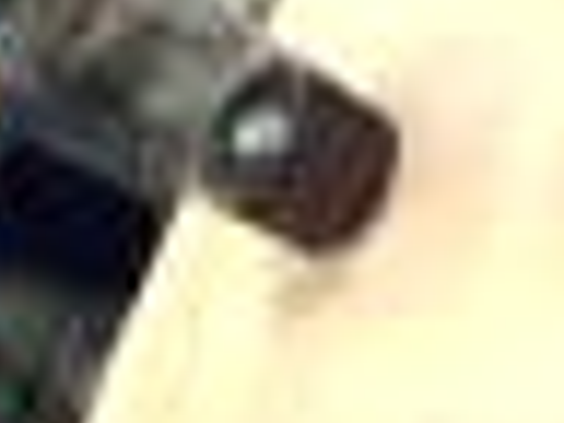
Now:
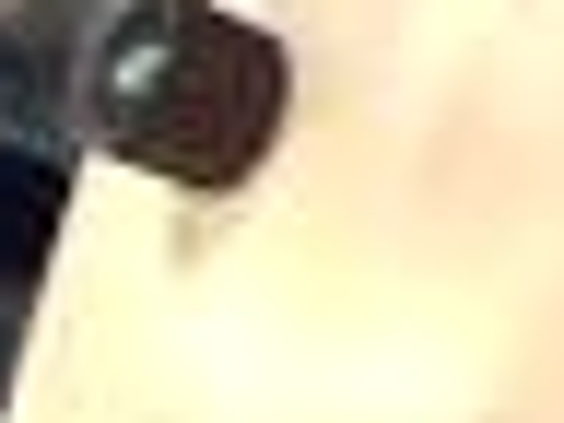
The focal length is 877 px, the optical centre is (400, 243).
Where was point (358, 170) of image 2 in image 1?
[455, 252]
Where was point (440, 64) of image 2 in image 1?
[540, 162]
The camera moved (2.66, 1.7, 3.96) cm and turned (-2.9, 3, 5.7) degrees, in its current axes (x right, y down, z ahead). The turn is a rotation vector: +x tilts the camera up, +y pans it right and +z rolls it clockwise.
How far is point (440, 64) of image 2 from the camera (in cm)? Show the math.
In image 1: (540, 162)
Lens distortion: small
Without the rotation = (540, 162) rotated by (2.9, -3, -5.7) degrees = (483, 106)
Disparity in x = 483 - 440 = 43 px
Pixels from centre = 483 - 400 = 83 px
Depth = (focal length × move right - pixels from centre × move ahead) / disparity = (877 × 2.66 - 83 × 3.96) / 43 = (2332.82 - 328.68) / 43 = 2004.14 / 43 = 46.6 cm
